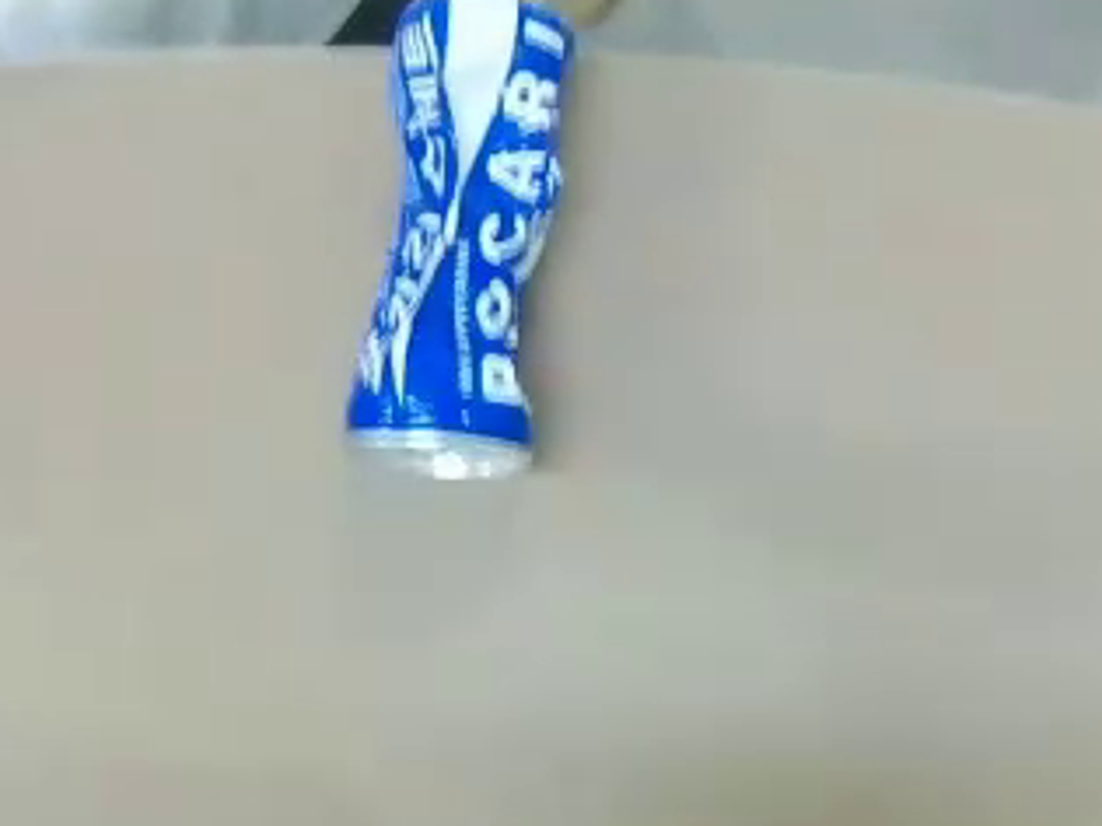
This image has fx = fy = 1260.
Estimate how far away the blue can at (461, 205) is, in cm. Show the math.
Actual span: about 4.2 cm
Edge pixels: (399, 199), (552, 216)
Span in the image = sqrt((552 - 399)^2 + (216 - 199)^2) = 154 px
Distance from the camera = focal length * actual span / span in the image = 1260 * 4.2 / 154 = 34.4 cm
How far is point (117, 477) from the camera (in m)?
0.39
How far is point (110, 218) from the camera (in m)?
0.40
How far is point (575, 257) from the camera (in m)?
0.35
